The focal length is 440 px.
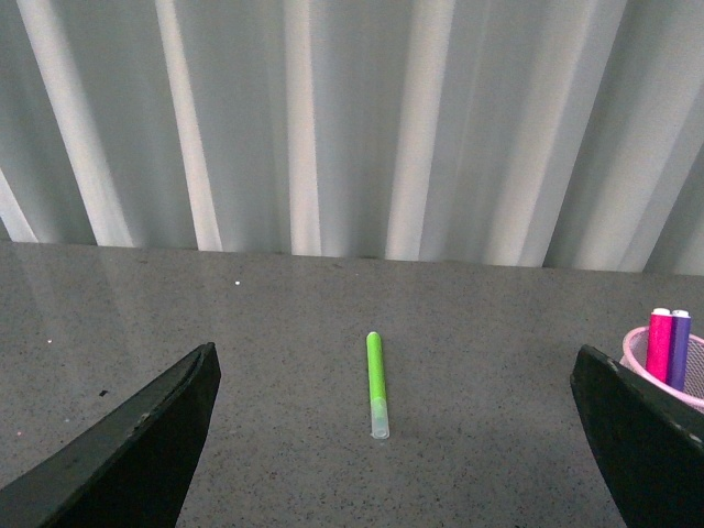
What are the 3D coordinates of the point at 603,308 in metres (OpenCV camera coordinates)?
(0.344, 0.052, 0.596)

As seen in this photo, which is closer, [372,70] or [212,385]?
[212,385]

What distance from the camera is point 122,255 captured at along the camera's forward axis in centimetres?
66.9

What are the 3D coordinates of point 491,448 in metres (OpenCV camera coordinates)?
(0.126, 0.160, 0.393)

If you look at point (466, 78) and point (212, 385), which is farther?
point (466, 78)

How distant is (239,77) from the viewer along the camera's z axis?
1.872 ft

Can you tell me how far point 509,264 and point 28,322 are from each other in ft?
2.171

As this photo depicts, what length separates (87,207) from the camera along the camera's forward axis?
66.3 centimetres

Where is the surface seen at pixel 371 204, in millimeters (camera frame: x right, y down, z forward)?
(30, -100, 667)

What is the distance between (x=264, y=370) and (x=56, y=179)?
48.4cm

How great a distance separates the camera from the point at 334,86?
0.549 meters

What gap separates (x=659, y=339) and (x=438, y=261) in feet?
1.130

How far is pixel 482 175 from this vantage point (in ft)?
2.112

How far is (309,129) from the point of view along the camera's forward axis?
56.5 centimetres

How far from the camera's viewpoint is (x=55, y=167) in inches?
25.98

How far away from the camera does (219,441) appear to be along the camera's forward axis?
38.9 centimetres

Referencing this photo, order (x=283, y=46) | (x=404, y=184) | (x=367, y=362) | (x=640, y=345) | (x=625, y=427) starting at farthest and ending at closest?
(x=404, y=184), (x=283, y=46), (x=367, y=362), (x=640, y=345), (x=625, y=427)

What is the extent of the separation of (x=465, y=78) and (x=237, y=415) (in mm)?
475

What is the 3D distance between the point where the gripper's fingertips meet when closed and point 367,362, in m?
0.392

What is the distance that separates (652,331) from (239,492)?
0.390m

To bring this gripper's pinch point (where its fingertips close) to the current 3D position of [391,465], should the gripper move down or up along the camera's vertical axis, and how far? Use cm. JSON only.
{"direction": "down", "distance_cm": 14.6}

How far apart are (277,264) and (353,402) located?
0.961 ft

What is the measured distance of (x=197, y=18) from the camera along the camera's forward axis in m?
0.511

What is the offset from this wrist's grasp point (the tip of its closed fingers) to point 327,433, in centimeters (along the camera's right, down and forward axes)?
(-3.1, 12.8, 29.8)

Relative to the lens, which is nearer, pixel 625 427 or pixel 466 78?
pixel 625 427

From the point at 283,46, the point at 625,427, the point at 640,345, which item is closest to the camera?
the point at 625,427

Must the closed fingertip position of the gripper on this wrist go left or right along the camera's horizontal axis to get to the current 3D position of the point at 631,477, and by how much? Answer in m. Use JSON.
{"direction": "right", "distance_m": 0.043}
